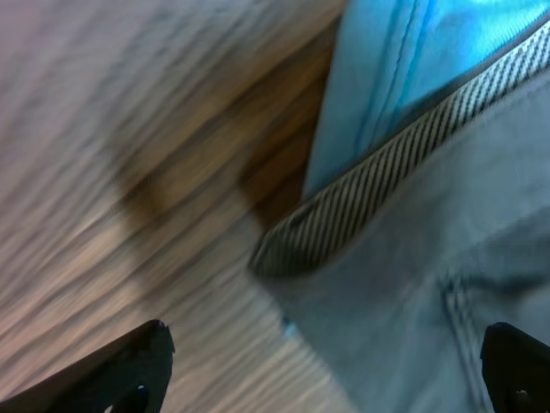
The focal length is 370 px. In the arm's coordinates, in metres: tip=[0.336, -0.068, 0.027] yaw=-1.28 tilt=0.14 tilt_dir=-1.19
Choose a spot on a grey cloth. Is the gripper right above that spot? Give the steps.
Grey cloth: pixel (532, 234)
Going straight down, the gripper lands at: (314, 278)
Gap right in the picture ≈ 0.070 m
Gap up in the picture ≈ 0.012 m
Picture right, in the arm's axes = (cos(yaw), sin(yaw)) = (cos(-1.28), sin(-1.28)) = (0.287, -0.958)
Picture up, in the arm's axes = (-sin(yaw), cos(yaw)) = (0.958, 0.287)
Move = gap right * picture right + gap up * picture up = 0.070 * (0.287, -0.958) + 0.012 * (0.958, 0.287) = (0.032, -0.064) m
Goal = tip + move = (0.336, -0.068) + (0.032, -0.064) = (0.368, -0.132) m
Distance to move = sqrt(0.032^2 + (-0.064)^2) = 0.072 m
Lined up (within 0.02 m)? 0.072 >= 0.02, so no
